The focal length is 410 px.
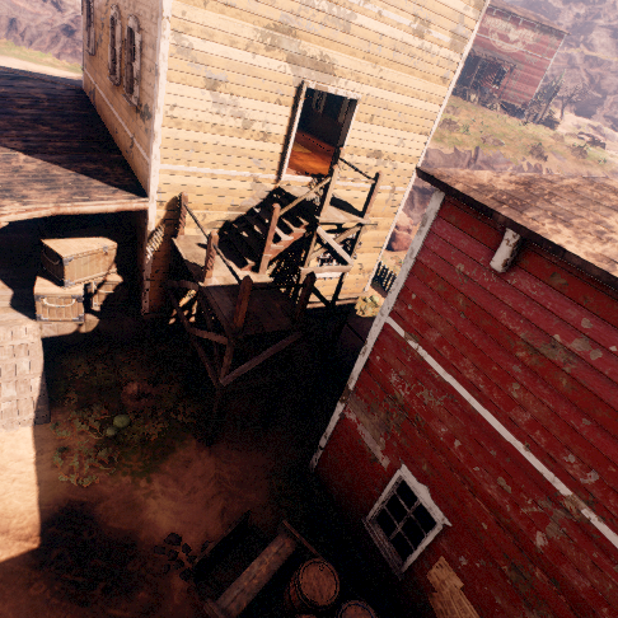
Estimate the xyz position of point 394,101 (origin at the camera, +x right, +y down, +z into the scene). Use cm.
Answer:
(228, -555, 1088)

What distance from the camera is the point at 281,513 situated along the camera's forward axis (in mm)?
8465

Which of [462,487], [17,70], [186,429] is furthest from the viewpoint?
[17,70]

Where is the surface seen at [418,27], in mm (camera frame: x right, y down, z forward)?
(2673, -6871, 9956)

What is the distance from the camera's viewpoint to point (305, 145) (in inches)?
574

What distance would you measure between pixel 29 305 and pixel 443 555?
10324 mm

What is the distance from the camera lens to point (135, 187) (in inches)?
371

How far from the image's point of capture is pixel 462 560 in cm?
545

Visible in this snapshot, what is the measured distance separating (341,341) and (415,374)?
8.27 metres

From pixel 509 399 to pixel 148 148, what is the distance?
8.44m

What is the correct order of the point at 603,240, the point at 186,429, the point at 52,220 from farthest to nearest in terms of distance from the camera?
the point at 52,220, the point at 186,429, the point at 603,240

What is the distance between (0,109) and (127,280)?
717cm

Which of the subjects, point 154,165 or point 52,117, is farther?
point 52,117

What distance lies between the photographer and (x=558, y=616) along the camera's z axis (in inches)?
175

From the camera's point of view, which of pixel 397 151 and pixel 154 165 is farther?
pixel 397 151

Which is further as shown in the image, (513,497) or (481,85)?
(481,85)

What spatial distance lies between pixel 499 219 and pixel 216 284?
5864 millimetres

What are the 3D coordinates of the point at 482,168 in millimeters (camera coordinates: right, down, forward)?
(11246, -9123, 26604)

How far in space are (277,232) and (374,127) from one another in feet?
14.2

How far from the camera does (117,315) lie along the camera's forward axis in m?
10.5

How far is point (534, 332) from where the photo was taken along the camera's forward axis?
172 inches

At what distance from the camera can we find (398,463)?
6.24 metres

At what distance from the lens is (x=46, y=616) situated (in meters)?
6.13
